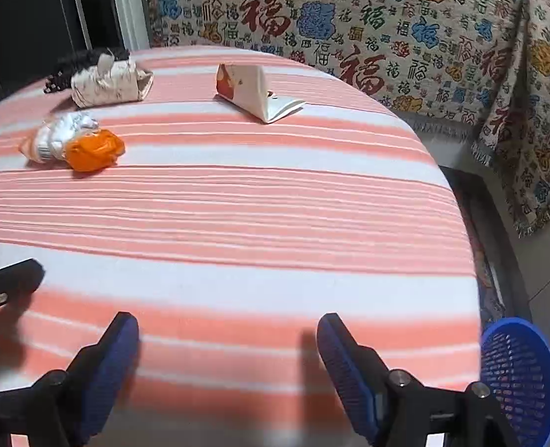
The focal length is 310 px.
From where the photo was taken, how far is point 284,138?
23.8cm

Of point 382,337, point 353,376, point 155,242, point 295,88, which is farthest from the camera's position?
point 295,88

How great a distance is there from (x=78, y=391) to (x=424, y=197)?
0.226m

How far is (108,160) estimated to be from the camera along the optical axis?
0.199 metres

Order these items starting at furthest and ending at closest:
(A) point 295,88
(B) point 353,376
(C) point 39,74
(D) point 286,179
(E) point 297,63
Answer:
(C) point 39,74
(E) point 297,63
(A) point 295,88
(D) point 286,179
(B) point 353,376

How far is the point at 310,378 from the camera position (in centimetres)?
11.9

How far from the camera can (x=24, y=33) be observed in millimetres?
521

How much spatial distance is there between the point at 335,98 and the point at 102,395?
1.035 ft

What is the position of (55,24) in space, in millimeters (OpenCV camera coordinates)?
(-559, -553, 522)

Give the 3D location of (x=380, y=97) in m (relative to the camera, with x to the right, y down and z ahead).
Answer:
(0.282, -0.322, 0.709)

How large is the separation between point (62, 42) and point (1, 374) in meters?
0.863

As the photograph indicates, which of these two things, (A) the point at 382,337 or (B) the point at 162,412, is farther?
(A) the point at 382,337

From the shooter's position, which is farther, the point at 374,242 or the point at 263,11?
the point at 263,11

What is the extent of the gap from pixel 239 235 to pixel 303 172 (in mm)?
73

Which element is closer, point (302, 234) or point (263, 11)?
point (302, 234)

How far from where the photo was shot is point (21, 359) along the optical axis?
0.101 meters

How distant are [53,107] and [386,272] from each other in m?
0.395

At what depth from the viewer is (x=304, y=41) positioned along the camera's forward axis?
622 mm

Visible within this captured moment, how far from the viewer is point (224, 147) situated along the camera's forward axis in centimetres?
22.5

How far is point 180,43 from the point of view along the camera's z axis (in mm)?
643

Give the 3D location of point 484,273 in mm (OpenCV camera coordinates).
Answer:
(613, 132, 716)

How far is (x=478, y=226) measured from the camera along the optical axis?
83.1cm

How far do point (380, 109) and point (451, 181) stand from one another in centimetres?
77.9
